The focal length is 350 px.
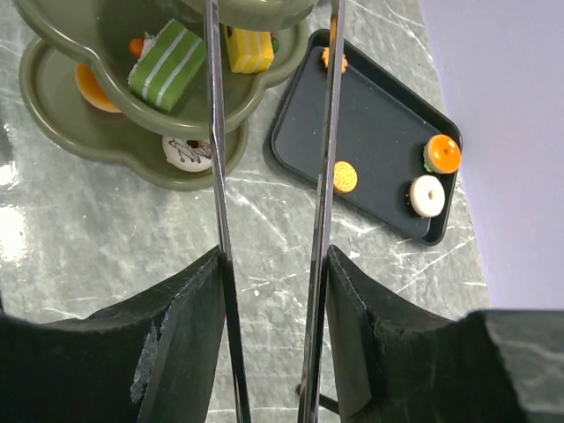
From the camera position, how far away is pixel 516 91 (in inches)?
22.09

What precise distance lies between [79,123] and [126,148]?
52 mm

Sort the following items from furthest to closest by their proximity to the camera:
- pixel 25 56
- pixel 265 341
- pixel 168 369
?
pixel 265 341 > pixel 25 56 > pixel 168 369

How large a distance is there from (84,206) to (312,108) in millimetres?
333

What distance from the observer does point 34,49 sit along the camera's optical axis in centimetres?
35.7

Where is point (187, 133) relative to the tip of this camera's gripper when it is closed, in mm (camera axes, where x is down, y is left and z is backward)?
(-80, 76, -129)

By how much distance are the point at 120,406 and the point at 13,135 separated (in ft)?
1.32

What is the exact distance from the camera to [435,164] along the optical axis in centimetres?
59.2

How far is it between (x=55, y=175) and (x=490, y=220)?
2.211ft

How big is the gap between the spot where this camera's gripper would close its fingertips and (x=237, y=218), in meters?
0.31

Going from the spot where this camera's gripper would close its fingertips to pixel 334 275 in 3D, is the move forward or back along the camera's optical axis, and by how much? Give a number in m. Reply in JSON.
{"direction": "back", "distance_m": 0.035}

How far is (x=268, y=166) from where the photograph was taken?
1.573 ft

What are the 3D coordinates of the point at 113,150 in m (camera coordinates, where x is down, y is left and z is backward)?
(-0.066, 0.196, -0.384)

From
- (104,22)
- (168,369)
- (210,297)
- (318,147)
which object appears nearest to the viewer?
(168,369)

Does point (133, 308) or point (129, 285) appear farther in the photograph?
point (129, 285)

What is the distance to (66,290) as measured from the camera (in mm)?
355

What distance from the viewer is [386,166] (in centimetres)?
57.5

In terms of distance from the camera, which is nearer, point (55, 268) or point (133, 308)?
point (133, 308)

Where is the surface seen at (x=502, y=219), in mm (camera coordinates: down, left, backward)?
(18, -380, -612)

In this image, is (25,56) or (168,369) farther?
(25,56)

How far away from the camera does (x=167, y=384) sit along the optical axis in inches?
3.03

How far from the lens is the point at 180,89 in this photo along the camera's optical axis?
10.51 inches

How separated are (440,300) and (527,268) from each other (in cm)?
16.0

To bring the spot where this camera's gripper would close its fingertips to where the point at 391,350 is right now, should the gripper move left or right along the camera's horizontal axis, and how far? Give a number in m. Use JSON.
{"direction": "right", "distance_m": 0.020}

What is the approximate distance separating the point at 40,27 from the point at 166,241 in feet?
0.77

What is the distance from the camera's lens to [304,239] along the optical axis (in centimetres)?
48.9

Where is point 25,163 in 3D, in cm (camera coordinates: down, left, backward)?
(-4.8, 27.2, -35.4)
